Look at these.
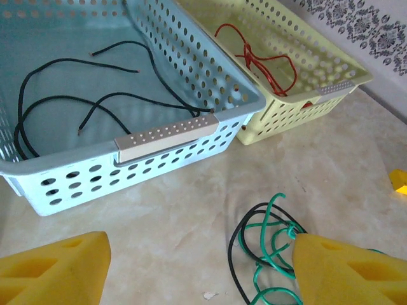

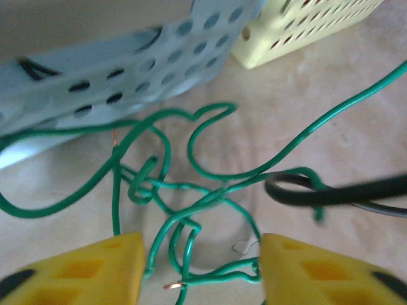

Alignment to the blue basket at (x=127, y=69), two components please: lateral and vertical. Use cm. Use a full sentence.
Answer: The planar move that aligns the end effector with the blue basket at (x=127, y=69) is 2.9cm left and 5.9cm up.
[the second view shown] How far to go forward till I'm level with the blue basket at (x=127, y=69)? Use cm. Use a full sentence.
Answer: The axial distance from the jaws to the blue basket at (x=127, y=69) is 3.4cm.
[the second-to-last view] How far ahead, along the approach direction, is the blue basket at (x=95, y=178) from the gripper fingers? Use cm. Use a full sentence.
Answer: The approach depth from the fingertips to the blue basket at (x=95, y=178) is about 8.9cm.
